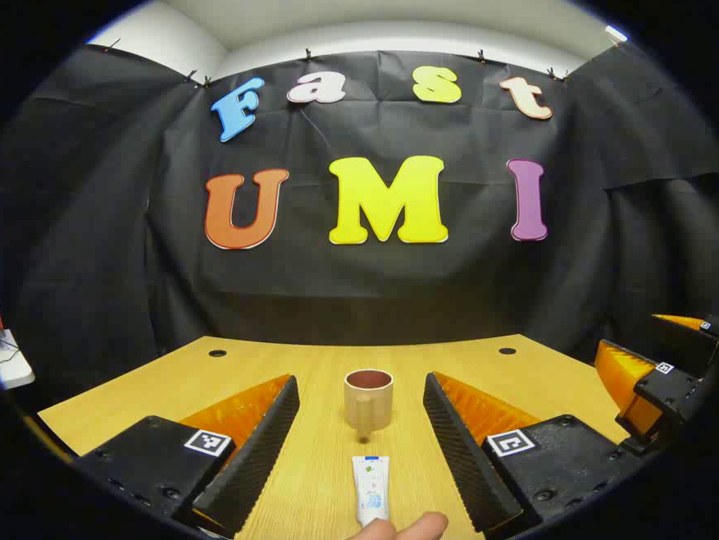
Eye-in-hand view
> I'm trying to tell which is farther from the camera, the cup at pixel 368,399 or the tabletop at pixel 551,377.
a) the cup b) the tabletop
b
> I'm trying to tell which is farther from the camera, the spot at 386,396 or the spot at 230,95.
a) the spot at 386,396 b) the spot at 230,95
b
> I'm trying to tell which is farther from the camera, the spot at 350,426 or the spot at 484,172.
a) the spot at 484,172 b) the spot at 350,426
a
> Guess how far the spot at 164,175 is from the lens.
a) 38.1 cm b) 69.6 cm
b
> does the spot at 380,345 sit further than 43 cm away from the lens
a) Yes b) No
a
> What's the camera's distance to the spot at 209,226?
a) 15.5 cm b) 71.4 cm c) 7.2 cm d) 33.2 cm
b
